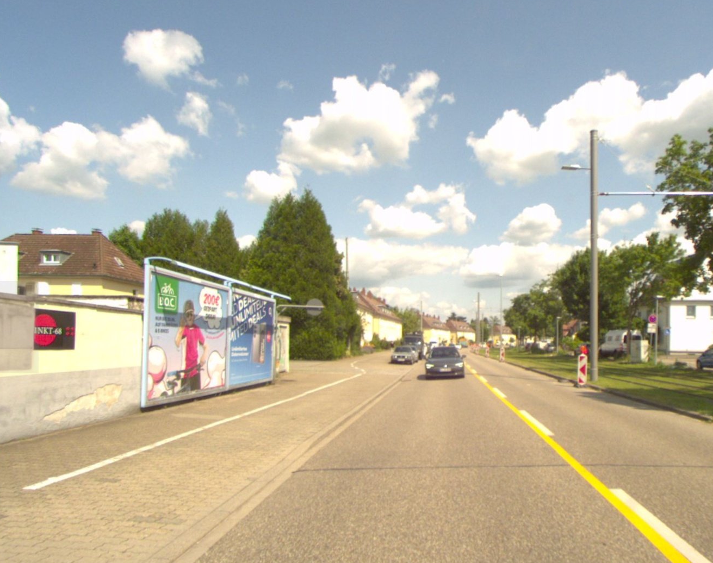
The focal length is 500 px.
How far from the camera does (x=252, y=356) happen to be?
15935mm

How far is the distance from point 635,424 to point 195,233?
180 ft

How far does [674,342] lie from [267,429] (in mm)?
57006

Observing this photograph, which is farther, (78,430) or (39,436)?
(78,430)

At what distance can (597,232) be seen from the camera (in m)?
18.6

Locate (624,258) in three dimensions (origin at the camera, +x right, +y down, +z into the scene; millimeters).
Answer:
(20601, -1798, 35456)

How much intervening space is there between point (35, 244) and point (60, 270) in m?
5.57

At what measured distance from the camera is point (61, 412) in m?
8.47

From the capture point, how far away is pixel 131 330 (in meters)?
10.3

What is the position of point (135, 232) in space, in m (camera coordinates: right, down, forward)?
(-22.69, -4.71, 58.89)

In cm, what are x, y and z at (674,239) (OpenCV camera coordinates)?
(2351, -322, 3369)

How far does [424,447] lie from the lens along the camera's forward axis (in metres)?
7.61

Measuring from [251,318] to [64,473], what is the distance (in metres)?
9.42

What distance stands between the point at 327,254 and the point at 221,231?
64.0 feet

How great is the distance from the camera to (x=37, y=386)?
806cm

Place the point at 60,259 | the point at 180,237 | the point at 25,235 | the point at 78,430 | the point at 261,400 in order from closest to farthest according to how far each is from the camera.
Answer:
the point at 78,430 < the point at 261,400 < the point at 60,259 < the point at 25,235 < the point at 180,237

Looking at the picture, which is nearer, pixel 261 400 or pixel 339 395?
pixel 261 400

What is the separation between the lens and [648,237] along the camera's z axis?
34288 millimetres

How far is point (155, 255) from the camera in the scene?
193 ft

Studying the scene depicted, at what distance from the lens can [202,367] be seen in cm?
1283

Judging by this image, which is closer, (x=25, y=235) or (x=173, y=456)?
(x=173, y=456)

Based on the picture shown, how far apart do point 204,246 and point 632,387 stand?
50.4 metres

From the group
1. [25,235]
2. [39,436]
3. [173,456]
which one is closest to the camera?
[173,456]
